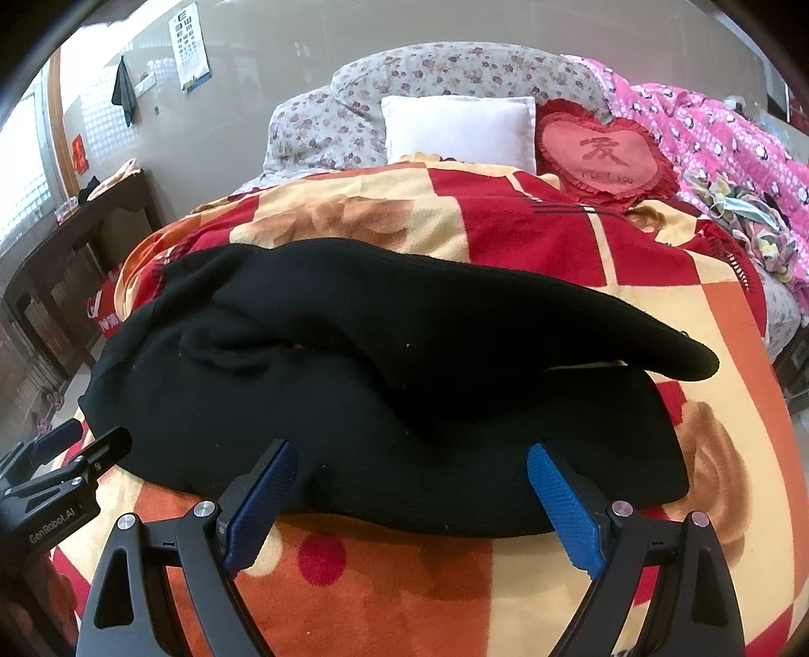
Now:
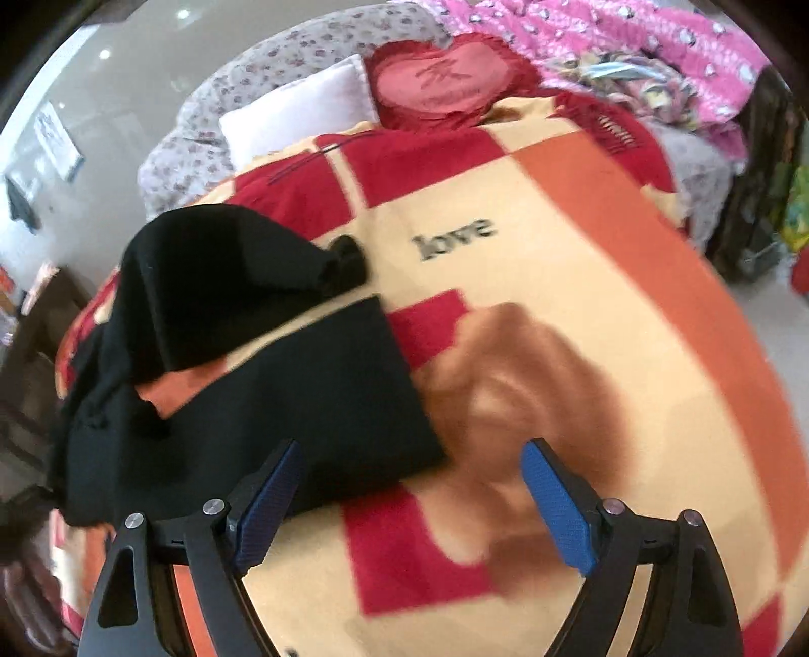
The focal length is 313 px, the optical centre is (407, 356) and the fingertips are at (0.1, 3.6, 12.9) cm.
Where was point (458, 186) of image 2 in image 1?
[673, 296]
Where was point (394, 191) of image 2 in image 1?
[635, 278]
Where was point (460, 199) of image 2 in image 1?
[674, 307]
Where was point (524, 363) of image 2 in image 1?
[714, 445]
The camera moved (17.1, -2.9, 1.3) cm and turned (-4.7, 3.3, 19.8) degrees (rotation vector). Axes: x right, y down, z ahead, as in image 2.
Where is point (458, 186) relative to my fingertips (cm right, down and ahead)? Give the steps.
In image 1: (673, 296)
Lens distortion: too large to triangulate
Depth by eye ≈ 21.3 cm
Right of the camera ≈ 4.0 cm
Down from the camera ≈ -13.1 cm
From the fingertips = (right, down, depth) - fingertips = (4.0, -13.1, 21.3) - (0.1, 3.6, 12.9) = (3.9, -16.7, 8.4) cm
Between the fingers? no
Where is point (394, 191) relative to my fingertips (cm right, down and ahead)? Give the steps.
In image 1: (635, 278)
Lens distortion: too large to triangulate
Depth by eye ≈ 22.1 cm
Right of the camera ≈ -1.0 cm
Down from the camera ≈ -13.0 cm
From the fingertips = (right, down, depth) - fingertips = (-1.0, -13.0, 22.1) - (0.1, 3.6, 12.9) = (-1.1, -16.6, 9.2) cm
Between the fingers? no
